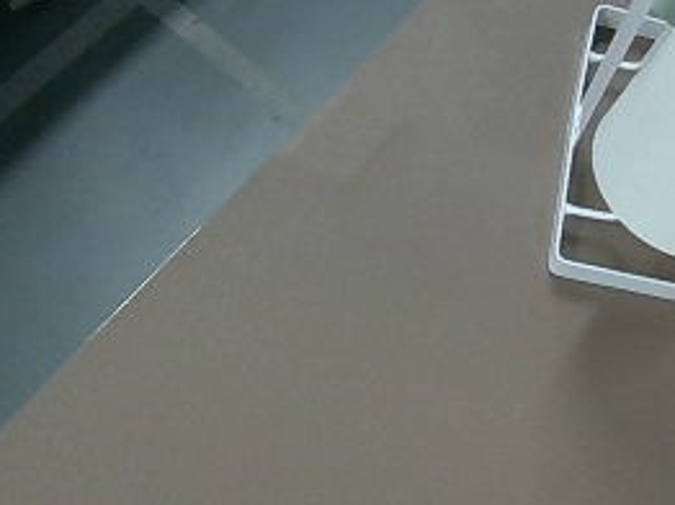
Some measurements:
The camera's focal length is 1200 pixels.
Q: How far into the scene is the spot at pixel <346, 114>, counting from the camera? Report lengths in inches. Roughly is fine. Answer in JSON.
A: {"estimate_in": 20}
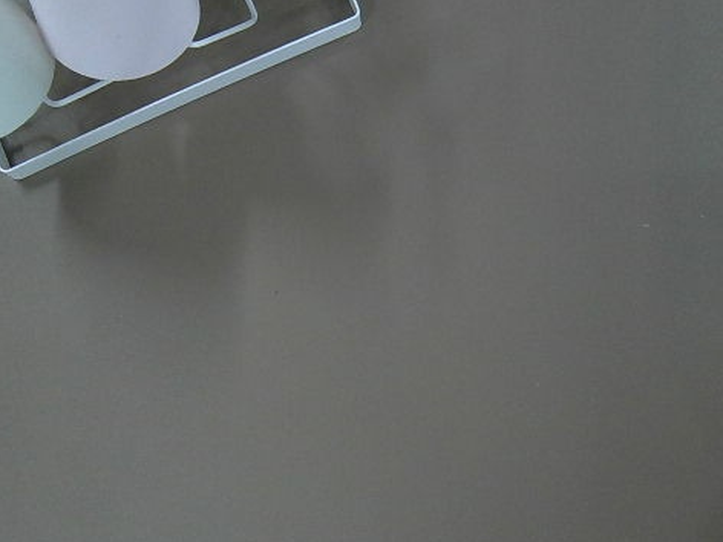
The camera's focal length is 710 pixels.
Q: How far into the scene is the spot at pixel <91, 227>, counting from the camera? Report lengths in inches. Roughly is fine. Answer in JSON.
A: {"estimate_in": 16}
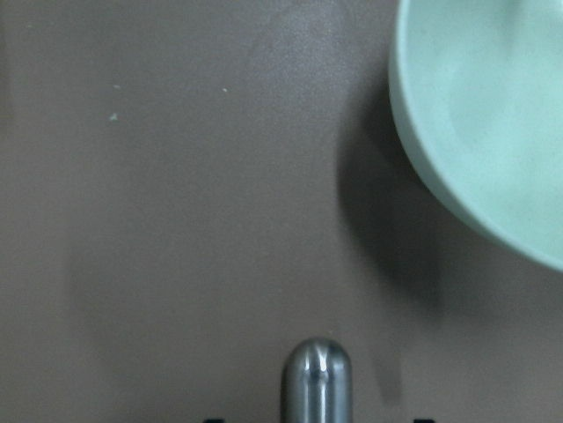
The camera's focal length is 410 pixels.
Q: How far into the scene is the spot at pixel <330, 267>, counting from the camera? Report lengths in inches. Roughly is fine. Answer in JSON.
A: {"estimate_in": 7}
